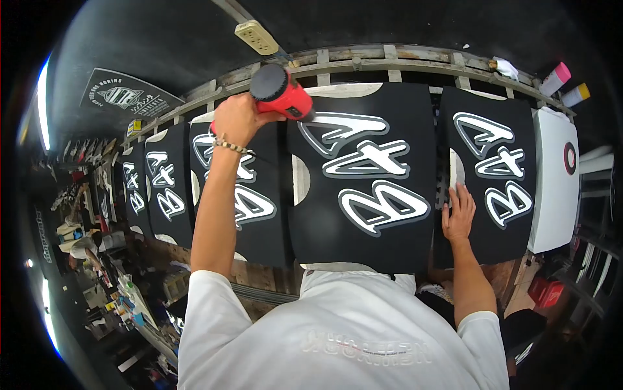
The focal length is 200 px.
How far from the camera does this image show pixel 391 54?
1.554ft

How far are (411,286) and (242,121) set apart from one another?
0.61 metres

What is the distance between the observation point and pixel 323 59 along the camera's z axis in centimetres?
52.6

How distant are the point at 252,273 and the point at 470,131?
67.12 inches

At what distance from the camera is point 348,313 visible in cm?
29.9

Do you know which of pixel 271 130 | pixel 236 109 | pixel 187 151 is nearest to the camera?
pixel 236 109

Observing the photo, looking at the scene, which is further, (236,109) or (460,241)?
(460,241)

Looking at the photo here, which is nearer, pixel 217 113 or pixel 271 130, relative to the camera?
pixel 217 113

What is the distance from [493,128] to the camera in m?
0.42

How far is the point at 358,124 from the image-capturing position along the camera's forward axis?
1.684 feet

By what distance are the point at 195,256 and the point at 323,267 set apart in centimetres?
39.3

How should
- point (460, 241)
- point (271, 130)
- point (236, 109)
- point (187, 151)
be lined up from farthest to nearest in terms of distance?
point (187, 151), point (271, 130), point (460, 241), point (236, 109)

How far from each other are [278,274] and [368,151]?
1.32 meters

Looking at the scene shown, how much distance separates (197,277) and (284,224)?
0.36 m

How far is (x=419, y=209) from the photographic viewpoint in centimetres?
51.0

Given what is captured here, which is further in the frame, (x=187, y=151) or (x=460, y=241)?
(x=187, y=151)

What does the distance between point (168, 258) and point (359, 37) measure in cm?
299.7

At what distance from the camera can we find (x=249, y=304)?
1.63 metres

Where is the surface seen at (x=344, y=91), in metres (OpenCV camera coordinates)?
(0.063, -0.296, 0.510)

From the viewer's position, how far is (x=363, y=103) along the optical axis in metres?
0.51

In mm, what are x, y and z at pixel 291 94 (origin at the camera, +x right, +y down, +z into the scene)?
(-54, -176, 312)

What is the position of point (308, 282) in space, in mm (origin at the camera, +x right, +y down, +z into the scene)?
(-42, 260, 558)

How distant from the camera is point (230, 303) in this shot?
0.26m
